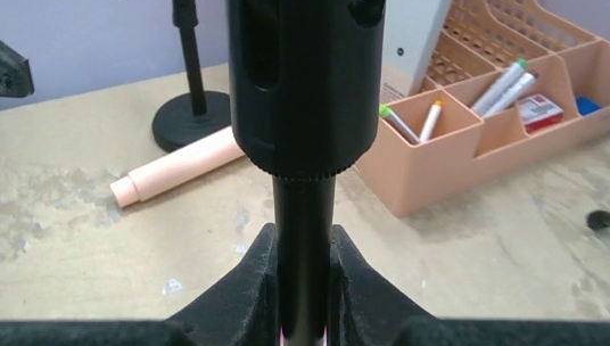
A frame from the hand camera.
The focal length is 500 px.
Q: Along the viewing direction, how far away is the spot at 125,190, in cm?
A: Close to 46.9 cm.
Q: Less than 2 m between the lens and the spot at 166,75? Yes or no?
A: Yes.
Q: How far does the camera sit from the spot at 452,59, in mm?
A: 554 mm, roughly.
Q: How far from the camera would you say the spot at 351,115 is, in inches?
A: 2.9 in.
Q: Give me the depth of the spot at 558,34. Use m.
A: Its depth is about 0.610 m.
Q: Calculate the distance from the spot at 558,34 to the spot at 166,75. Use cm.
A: About 50.3 cm.
